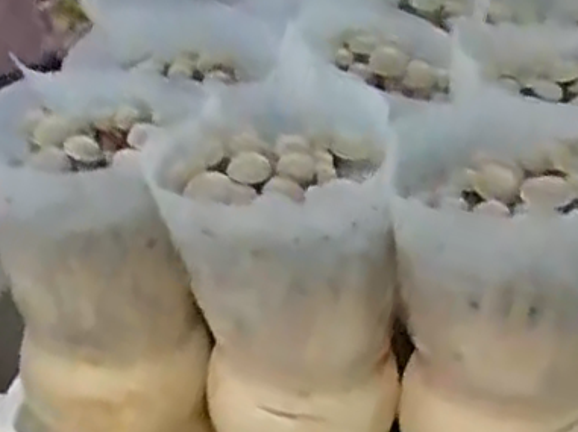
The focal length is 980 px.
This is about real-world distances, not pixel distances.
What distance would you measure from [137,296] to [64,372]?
0.08 metres

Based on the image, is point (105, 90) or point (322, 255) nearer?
point (322, 255)

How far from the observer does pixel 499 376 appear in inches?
23.76

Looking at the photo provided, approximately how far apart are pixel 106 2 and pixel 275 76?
0.719ft

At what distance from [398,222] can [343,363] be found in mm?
107

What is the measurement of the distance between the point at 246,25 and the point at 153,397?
0.29 m

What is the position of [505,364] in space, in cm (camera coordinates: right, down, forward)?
(13.2, 9.1, 59.5)

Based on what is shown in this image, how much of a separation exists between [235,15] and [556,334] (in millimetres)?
352

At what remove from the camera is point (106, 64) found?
66.3cm

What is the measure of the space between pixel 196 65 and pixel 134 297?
19.3 centimetres

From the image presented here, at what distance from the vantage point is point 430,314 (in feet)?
1.96

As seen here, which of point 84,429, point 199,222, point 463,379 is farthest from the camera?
point 84,429

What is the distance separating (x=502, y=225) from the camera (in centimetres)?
56.4

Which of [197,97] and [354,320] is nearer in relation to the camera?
[354,320]

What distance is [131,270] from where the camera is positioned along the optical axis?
0.62 m

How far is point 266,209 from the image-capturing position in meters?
0.54

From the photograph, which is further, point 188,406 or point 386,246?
point 188,406

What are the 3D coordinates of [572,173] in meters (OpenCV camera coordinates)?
(0.178, -0.027, 0.619)

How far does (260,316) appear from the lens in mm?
584

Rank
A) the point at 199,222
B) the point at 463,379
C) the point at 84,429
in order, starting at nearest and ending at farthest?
the point at 199,222
the point at 463,379
the point at 84,429

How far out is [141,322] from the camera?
64.7cm

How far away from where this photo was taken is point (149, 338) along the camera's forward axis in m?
0.66

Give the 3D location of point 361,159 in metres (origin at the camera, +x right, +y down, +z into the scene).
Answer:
(0.047, -0.036, 0.632)
